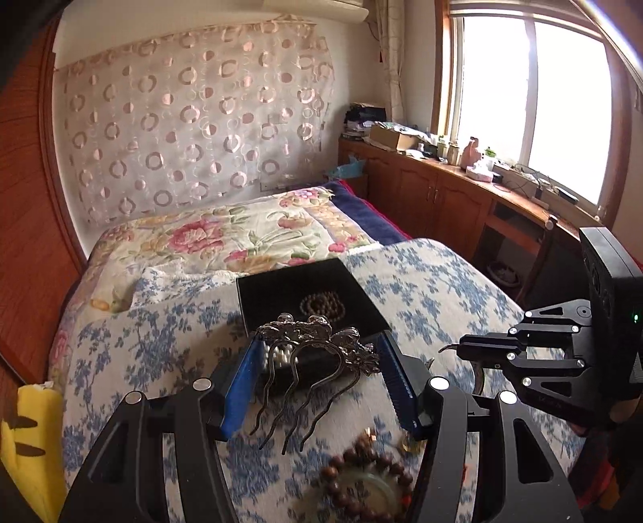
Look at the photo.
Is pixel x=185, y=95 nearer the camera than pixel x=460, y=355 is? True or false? false
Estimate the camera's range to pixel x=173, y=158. approximately 59.3 in
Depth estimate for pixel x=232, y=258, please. approximately 34.6 in
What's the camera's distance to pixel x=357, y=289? approximately 10.7 in
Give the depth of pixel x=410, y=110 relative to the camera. approximately 66.3 in
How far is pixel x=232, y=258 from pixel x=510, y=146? approximately 72.5 in
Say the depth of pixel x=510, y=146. approximately 45.3 in
